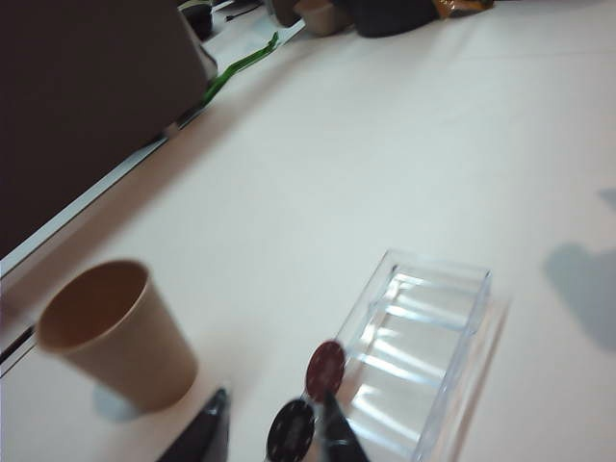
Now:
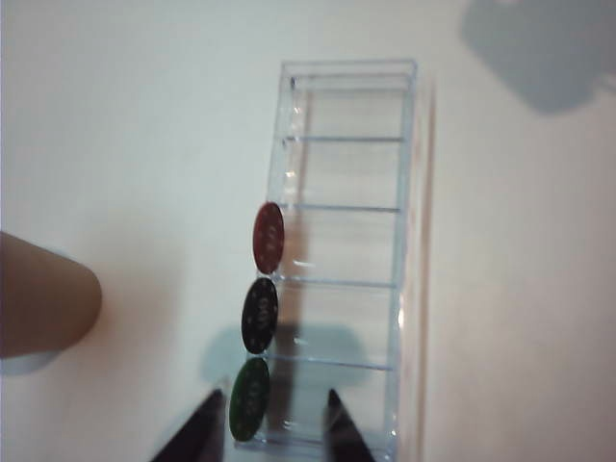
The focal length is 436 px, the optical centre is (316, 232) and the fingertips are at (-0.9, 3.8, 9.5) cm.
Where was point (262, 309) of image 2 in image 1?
[294, 431]
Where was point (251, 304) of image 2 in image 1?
[286, 415]
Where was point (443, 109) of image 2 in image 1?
[509, 319]
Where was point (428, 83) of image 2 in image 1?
[504, 300]
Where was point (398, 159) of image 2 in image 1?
[457, 347]
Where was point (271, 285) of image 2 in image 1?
[312, 415]
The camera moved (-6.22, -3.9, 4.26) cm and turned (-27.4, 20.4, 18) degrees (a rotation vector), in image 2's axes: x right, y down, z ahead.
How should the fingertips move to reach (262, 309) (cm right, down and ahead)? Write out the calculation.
Same point in image 1: (294, 431)
Lens distortion: small
Corrected for the turn = (294, 431) rotated by (27.4, -20.4, -18) degrees = (169, 238)
Shift in x = 169 - 262 = -93 px
Pixels from centre = 169 - 316 = -147 px
Depth = (focal length * move right - pixels from centre * move ahead) / shift = (436 * (-6.22) - (-147) * 4.26) / (-93) = (-2711.92 - (-626.22)) / (-93) = -2085.7 / (-93) = 22.4 cm
Right of the camera = (x - centre x) * depth / focal length = (262 - 316) * 22.4 / 436 = -2.8 cm
Down from the camera = (y - centre y) * depth / focal length = (309 - 232) * 22.4 / 436 = 4.0 cm
Offset = (right, down, depth) - fingertips = (-2.8, 4.0, 22.4) - (-0.9, 3.8, 9.5) = (-1.9, 0.2, 12.9) cm
Is that point where the fingertips would close? no
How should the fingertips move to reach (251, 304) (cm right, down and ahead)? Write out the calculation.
Same point in image 1: (286, 415)
Lens distortion: small
Corrected for the turn = (286, 415) rotated by (27.4, -20.4, -18) degrees = (155, 228)
Shift in x = 155 - 251 = -96 px
Pixels from centre = 155 - 316 = -161 px
Depth = (focal length * move right - pixels from centre * move ahead) / shift = (436 * (-6.22) - (-161) * 4.26) / (-96) = (-2711.92 - (-685.86)) / (-96) = -2026.06 / (-96) = 21.1 cm
Right of the camera = (x - centre x) * depth / focal length = (251 - 316) * 21.1 / 436 = -3.1 cm
Down from the camera = (y - centre y) * depth / focal length = (304 - 232) * 21.1 / 436 = 3.5 cm
Offset = (right, down, depth) - fingertips = (-3.1, 3.5, 21.1) - (-0.9, 3.8, 9.5) = (-2.2, -0.3, 11.6) cm
Is that point where the fingertips would close? no
